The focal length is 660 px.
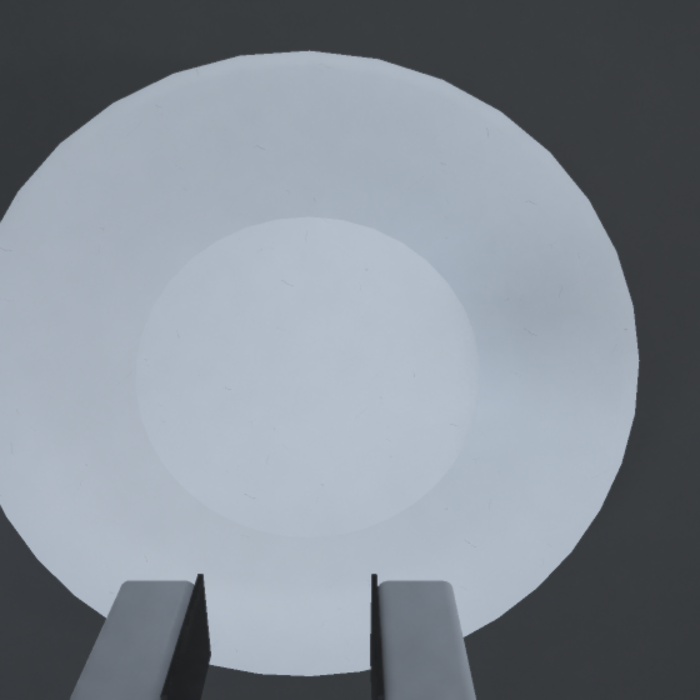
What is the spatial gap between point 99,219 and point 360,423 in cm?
8.2

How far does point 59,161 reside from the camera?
138mm

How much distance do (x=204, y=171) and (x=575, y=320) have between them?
0.094 metres

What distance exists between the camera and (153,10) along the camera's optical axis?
0.147m

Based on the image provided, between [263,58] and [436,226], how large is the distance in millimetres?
54

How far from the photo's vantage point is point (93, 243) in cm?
15.0

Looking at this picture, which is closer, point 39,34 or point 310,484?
point 39,34

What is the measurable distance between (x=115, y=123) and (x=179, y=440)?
0.082 m

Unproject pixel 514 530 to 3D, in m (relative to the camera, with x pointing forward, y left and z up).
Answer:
(0.179, -0.045, -0.049)

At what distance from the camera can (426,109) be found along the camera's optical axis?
0.140m

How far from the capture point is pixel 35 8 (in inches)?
5.73

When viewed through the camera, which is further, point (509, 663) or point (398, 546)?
point (509, 663)

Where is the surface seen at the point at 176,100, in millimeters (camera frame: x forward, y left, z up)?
(136, 36, 51)

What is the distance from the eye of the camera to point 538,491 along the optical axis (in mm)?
176

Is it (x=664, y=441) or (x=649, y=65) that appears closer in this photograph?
(x=649, y=65)

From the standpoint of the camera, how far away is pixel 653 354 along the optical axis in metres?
0.180

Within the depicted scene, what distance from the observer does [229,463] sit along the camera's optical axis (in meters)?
0.179
